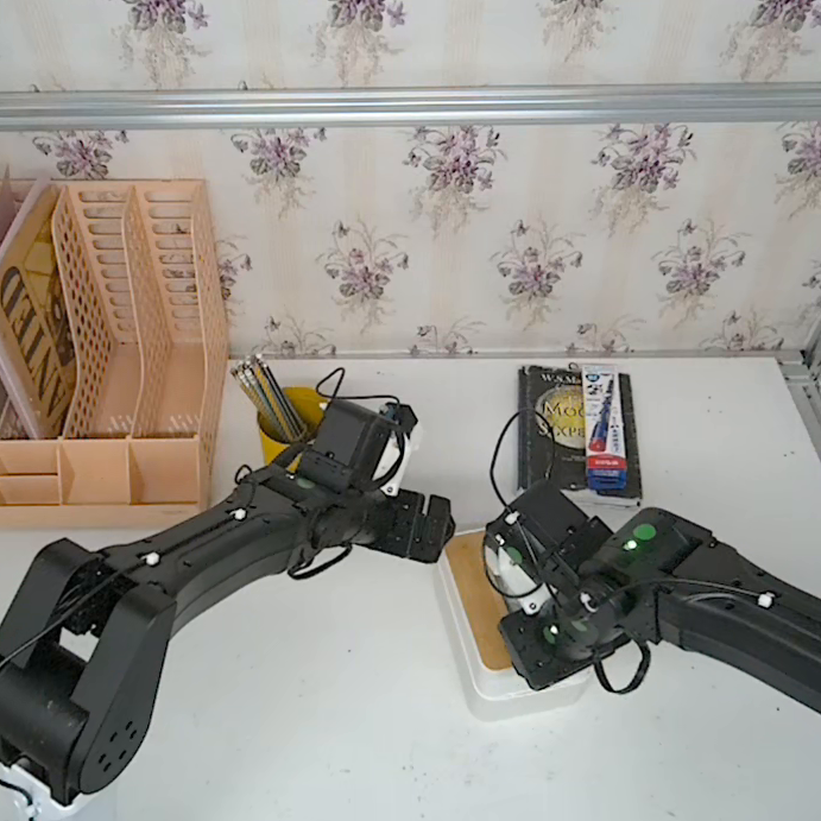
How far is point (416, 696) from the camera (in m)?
0.91
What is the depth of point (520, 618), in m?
0.74
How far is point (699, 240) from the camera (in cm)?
114.6
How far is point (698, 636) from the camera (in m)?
0.55
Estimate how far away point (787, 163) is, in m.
1.06
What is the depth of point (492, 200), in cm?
109.6
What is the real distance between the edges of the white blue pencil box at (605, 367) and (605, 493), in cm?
18.8
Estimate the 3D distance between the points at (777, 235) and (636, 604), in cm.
75.5
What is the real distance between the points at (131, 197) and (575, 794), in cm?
82.4
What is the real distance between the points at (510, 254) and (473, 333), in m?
0.13
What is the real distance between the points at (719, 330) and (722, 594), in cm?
81.4
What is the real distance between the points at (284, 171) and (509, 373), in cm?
41.1
